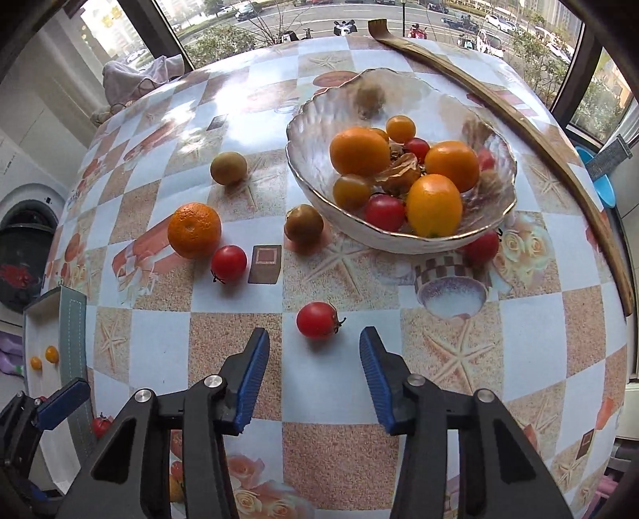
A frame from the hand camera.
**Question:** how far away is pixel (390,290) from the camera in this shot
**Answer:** 13.2 cm

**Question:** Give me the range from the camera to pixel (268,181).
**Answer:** 16.9 cm

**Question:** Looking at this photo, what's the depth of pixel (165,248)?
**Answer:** 16.9 cm

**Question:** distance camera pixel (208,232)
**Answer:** 13.9 cm

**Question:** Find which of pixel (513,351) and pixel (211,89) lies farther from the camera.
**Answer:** Pixel (211,89)

